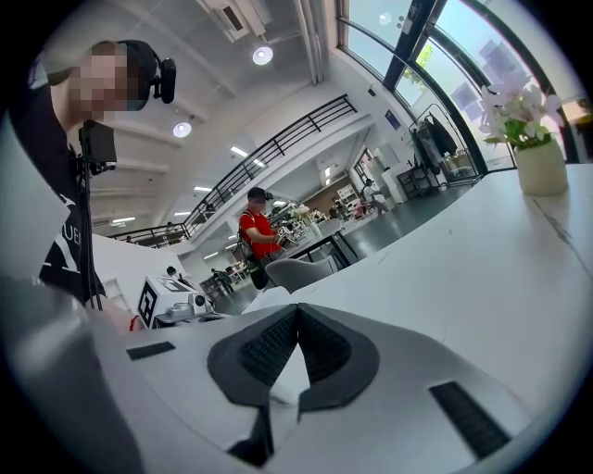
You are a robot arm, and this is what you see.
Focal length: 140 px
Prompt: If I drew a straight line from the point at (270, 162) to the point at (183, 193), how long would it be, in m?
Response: 4.39 m

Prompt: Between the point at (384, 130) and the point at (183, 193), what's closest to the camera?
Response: the point at (384, 130)

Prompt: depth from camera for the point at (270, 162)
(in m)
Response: 4.18 m

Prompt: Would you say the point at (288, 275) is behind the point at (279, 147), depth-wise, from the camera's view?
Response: no

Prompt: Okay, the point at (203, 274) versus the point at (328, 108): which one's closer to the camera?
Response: the point at (328, 108)

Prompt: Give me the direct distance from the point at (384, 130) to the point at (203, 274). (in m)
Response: 8.31 m

